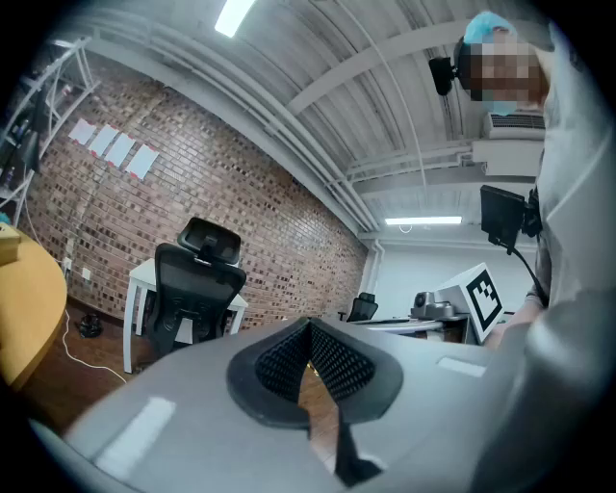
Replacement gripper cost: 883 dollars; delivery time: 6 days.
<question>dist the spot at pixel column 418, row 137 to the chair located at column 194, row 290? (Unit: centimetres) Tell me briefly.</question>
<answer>Roughly 253 cm.</answer>
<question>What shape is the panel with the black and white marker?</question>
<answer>Roughly square, seen at an angle.</answer>
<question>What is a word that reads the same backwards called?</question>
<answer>It is called a palindrome.</answer>
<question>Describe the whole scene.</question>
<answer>A wide-angle camera looks past dark textured gripper jaws across a grey surface in an indoor workspace. A brick wall with sheets of paper and a black office chair are on the left, under a white ceiling with exposed pipes and lights. On the right, a person with a blurred face and a blue head covering leans in near a black and white marker.</answer>
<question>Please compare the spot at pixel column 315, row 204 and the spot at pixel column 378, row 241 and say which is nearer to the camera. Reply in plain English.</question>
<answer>The spot at pixel column 315, row 204, by the look of it.</answer>
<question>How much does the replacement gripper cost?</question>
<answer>The replacement gripper costs 883 dollars.</answer>
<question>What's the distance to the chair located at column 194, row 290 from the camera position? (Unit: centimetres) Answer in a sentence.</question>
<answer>Its depth is about 67 cm.</answer>
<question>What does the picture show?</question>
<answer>A fisheye view from a gripper over a grey surface, in a workspace with a brick wall, office chairs and a person on the right.</answer>
